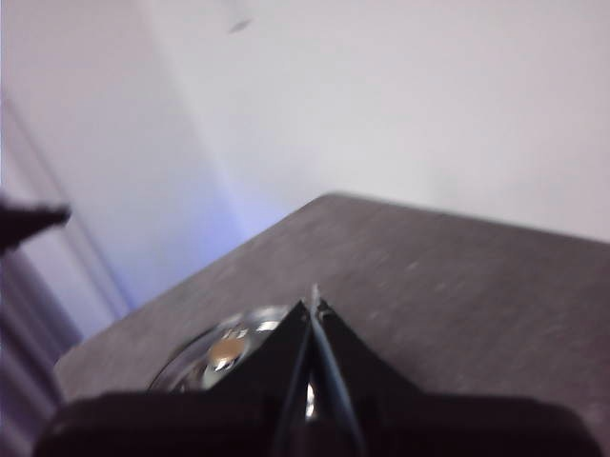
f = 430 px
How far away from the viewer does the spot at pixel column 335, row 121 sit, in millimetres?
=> ~1046 millimetres.
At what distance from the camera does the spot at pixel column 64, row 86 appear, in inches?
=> ~46.1 inches.
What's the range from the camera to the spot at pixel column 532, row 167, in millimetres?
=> ~752 millimetres.
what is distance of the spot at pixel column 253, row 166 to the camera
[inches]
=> ~56.6 inches.
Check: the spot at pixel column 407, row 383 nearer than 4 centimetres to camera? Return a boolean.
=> False
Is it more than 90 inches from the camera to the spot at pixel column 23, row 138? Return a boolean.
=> False
